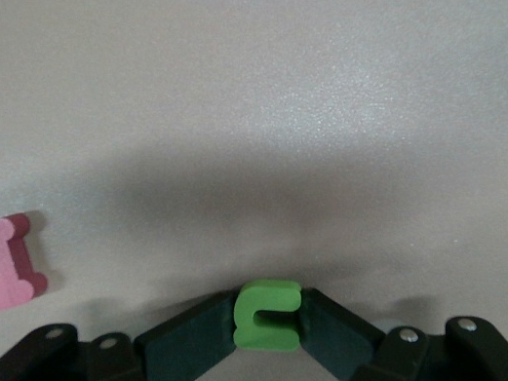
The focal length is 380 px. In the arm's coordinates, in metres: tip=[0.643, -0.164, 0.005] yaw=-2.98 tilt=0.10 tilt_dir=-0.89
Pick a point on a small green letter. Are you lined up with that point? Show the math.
Small green letter: at (247, 317)
Spot straight below the gripper: (270, 292)
Error right in the image ≈ -0.006 m
Error up in the image ≈ 0.001 m
Image right, in the arm's axes = (cos(yaw), sin(yaw)) = (cos(-2.98), sin(-2.98)) = (-0.987, -0.161)
Image up, in the arm's axes = (-sin(yaw), cos(yaw)) = (0.161, -0.987)
Move = error right · image right + error up · image up = -0.006 · (-0.987, -0.161) + 0.001 · (0.161, -0.987) = (0.006, 0.000) m
New position = tip + move = (0.643, -0.164) + (0.006, 0.000) = (0.649, -0.164) m
Distance to move = √(0.006² + 0.000²) = 0.006 m
Lined up (within 0.02 m)? 0.006 < 0.02, so yes
